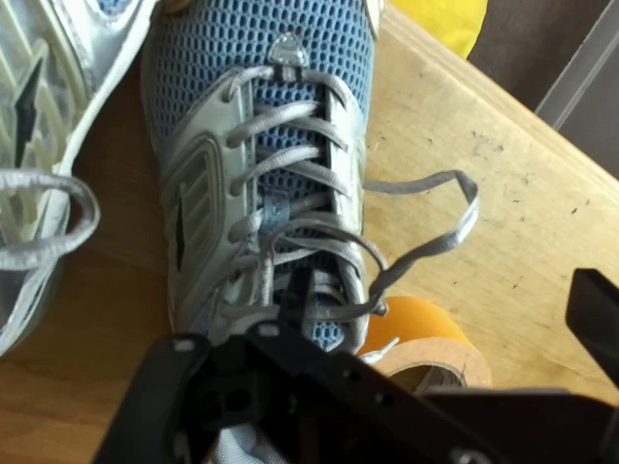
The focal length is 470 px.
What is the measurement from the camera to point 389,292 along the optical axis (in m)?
0.318

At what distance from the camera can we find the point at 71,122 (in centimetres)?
15.4

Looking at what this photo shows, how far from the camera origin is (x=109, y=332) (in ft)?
0.931

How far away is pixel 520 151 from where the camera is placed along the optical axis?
0.295m

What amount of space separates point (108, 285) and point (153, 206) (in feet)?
0.173

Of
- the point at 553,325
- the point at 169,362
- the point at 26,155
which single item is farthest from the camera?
the point at 553,325

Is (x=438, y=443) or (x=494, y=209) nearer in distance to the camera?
(x=438, y=443)

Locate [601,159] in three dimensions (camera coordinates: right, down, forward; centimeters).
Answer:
(61.3, -15.3, 94.6)

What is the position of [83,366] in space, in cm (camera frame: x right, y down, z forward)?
(-13.1, 7.9, 28.9)

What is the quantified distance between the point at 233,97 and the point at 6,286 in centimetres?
9.9

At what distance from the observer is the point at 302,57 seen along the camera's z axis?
187 mm

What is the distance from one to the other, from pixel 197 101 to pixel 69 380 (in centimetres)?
19.5

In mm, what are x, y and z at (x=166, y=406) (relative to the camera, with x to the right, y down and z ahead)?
(-26, 33, 91)

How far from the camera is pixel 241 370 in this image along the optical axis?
0.372 feet

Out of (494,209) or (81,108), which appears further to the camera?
(494,209)

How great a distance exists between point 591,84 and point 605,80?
31mm

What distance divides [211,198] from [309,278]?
66mm

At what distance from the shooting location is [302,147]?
187mm

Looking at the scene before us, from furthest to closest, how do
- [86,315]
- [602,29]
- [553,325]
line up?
[602,29] → [553,325] → [86,315]

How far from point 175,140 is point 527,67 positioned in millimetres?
1094

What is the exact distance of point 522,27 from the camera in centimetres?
102.7

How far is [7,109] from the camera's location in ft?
0.421
